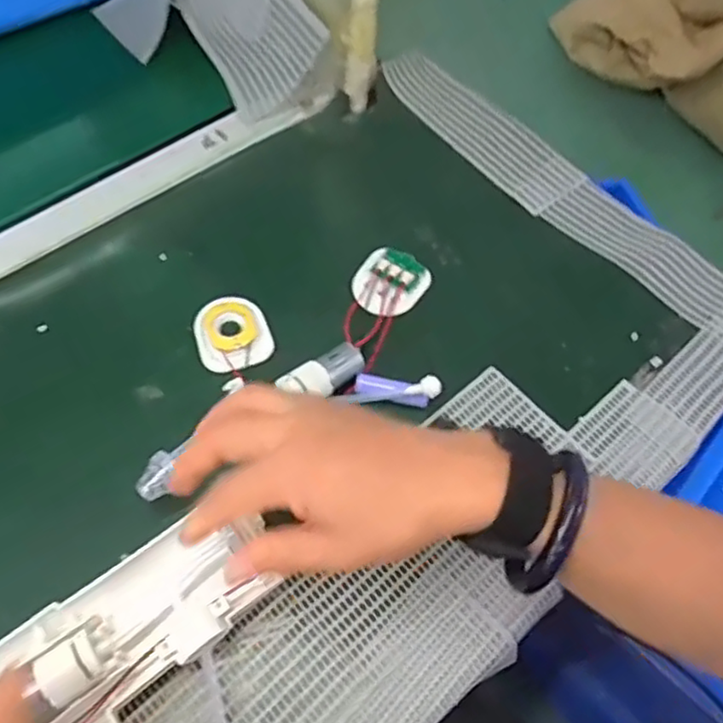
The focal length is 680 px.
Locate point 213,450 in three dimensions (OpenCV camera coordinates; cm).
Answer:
(-7.1, 4.3, 32.8)

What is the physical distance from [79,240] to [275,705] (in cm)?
35.1

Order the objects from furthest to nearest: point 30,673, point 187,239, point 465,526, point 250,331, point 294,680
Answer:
point 187,239, point 250,331, point 294,680, point 30,673, point 465,526

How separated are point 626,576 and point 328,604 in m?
0.168

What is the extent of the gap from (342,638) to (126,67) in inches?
22.09

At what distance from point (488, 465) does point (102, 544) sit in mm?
293

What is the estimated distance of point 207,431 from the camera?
33.8 centimetres

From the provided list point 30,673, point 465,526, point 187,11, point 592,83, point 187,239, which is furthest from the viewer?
point 592,83

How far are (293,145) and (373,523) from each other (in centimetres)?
39.2

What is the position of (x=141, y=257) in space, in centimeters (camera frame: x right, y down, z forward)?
(-16.5, -7.8, 51.3)

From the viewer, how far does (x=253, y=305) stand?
0.491 meters

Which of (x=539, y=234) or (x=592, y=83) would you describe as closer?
(x=539, y=234)

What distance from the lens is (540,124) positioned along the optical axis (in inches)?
77.83

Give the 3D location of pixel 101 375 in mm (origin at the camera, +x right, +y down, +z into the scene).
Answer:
(-183, 10, 481)

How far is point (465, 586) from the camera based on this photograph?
40.2 centimetres

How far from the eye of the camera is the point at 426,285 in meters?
0.516

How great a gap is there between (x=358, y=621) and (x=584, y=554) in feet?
0.471

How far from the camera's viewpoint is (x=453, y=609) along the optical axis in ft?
1.304

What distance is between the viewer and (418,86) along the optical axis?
0.627m

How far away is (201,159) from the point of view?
0.557 metres

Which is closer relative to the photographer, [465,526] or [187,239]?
[465,526]

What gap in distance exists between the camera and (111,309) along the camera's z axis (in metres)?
0.493

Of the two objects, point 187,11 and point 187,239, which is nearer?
point 187,239
